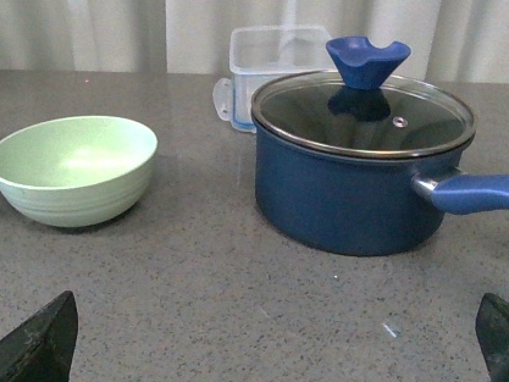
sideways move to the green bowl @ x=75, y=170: Left 14.7 cm
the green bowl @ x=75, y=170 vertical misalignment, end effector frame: Down 13.0 cm
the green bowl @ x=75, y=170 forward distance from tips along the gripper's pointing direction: 31.7 cm
